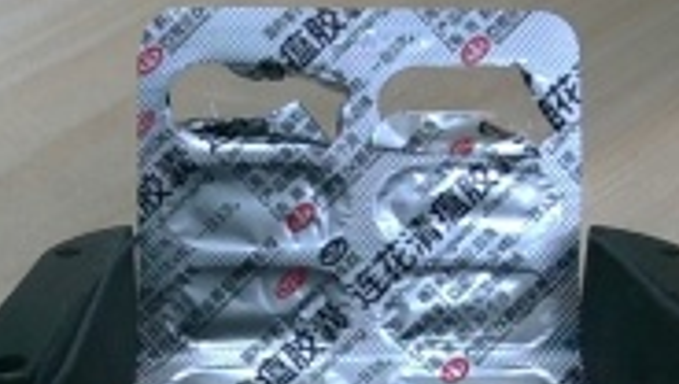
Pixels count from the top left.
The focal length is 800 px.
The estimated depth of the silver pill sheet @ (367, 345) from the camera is 0.08 meters.
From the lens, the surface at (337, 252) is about 0.09 meters away.
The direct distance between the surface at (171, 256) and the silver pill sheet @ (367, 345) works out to 0.02 meters.
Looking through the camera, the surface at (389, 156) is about 0.09 meters away.
